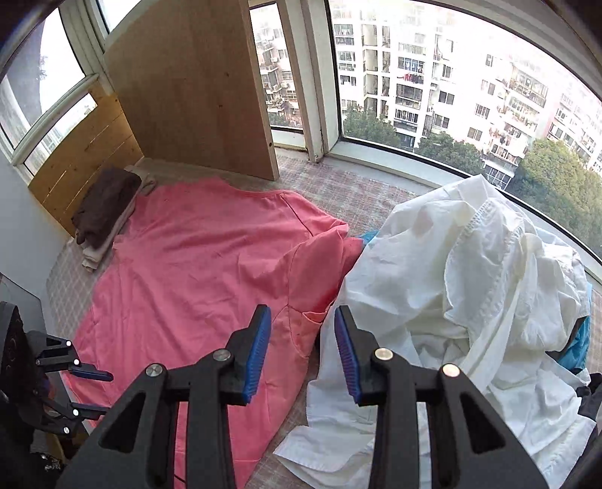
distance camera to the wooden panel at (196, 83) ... 11.6 inches
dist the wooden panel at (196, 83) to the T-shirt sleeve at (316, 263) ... 14.6 inches
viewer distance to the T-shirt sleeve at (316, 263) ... 9.6 inches
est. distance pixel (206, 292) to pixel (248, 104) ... 11.3 inches
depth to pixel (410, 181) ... 12.5 inches
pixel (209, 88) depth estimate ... 11.8 inches
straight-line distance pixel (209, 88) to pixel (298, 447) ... 19.8 inches
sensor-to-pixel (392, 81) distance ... 11.3 inches
